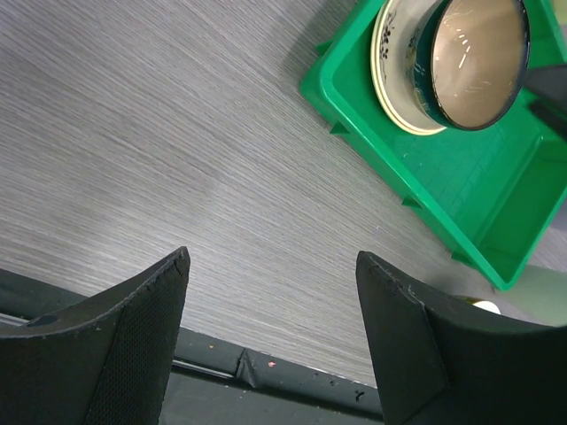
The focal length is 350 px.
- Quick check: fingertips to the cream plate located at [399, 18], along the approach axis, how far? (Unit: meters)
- 0.24 m.
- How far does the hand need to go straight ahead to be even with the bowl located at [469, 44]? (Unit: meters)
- 0.24 m.
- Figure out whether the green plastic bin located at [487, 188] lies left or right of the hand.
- Right.
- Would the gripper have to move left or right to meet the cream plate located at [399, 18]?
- Right.
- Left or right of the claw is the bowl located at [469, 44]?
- Right.
